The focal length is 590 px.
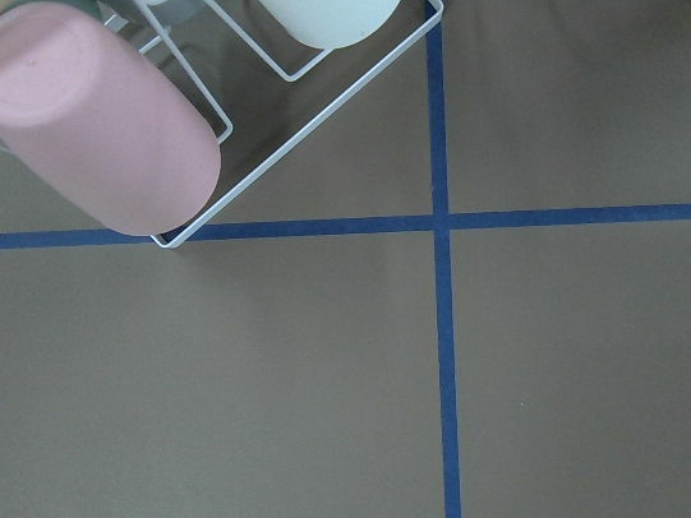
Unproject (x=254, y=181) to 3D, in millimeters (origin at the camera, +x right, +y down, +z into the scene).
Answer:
(-57, -49, 376)

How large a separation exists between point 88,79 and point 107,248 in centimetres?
17.8

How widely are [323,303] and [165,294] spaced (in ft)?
0.329

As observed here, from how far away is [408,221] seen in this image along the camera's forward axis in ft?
1.211

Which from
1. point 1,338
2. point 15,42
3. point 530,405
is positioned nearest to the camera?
point 15,42

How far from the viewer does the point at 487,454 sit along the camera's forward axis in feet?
1.195

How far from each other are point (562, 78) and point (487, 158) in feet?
0.222

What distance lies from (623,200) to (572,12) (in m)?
0.121

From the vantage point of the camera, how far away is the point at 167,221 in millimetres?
305

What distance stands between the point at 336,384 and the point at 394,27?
0.741 ft

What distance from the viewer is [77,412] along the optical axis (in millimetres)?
382

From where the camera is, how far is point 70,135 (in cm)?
23.2

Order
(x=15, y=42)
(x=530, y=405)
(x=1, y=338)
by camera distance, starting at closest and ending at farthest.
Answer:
(x=15, y=42), (x=530, y=405), (x=1, y=338)

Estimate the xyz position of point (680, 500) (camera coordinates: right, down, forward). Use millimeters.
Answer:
(206, 149, 355)

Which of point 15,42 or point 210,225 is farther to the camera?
point 210,225

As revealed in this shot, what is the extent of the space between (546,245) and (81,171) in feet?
0.853

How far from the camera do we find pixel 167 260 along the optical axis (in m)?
0.380

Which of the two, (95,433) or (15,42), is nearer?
(15,42)

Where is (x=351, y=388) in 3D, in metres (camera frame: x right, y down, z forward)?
(0.004, 0.081, 0.370)

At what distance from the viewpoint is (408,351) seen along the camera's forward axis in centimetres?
36.8

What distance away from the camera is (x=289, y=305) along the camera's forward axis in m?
0.374

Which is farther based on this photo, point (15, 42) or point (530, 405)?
point (530, 405)

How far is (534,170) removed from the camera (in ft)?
1.194
